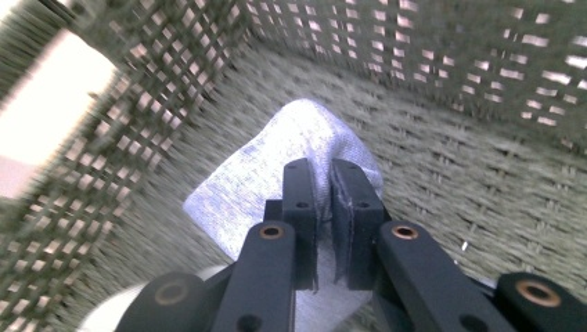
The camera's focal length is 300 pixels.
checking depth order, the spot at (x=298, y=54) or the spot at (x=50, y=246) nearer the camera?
The spot at (x=50, y=246)
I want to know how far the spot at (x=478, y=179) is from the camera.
Approx. 15.5 cm
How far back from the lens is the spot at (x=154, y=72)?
Approx. 17.0 cm
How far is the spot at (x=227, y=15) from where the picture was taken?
Approx. 19.8 cm
